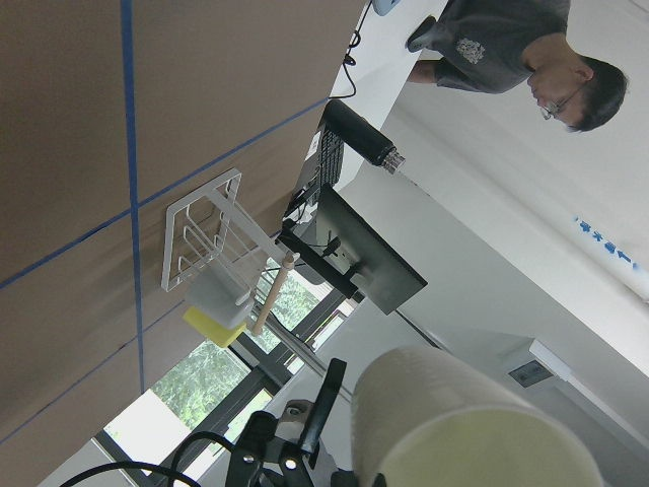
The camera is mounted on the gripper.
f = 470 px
I need to know if the spot at pixel <2, 95> is closer than 800mm to the camera. -> Yes
What's the z-distance of the spot at pixel <523, 353> from the camera? In millimeters, please. -> 2505
Is the spot at pixel <483, 380> further back in the scene than the spot at pixel <79, 421>? -> No
Along the viewing direction, how far away is the spot at pixel <591, 273>? In millimeters, please. -> 2404
what is distance of the spot at pixel <514, 242> to the camera
In millimeters, please. -> 2377
